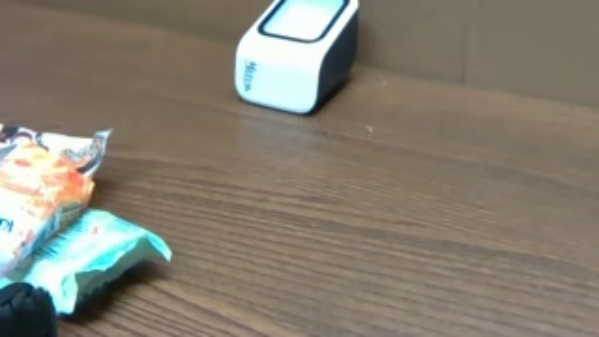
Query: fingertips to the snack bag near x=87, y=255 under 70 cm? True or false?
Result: True
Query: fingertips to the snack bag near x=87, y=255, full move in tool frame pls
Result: 15.5 cm left, then 14.7 cm down, then 19.3 cm forward
